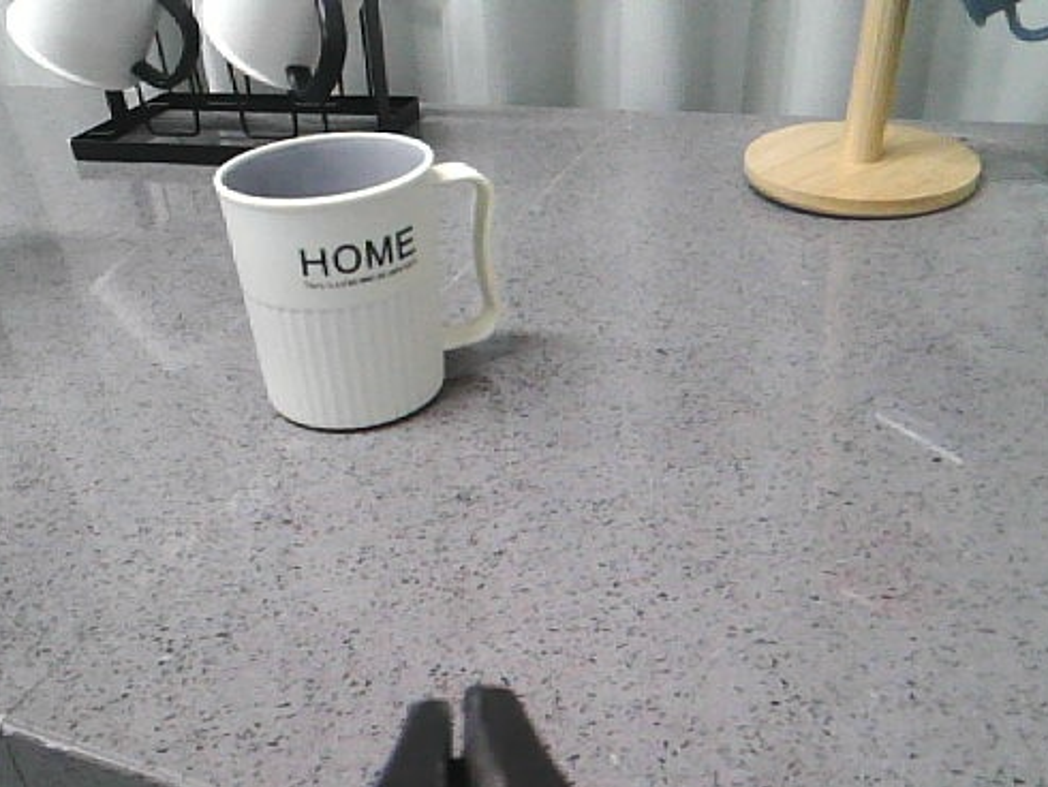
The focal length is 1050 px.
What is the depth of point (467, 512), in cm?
37.5
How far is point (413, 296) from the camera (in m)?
0.401
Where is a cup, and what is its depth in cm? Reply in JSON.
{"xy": [328, 214], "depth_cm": 36.5}
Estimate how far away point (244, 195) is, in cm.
37.2
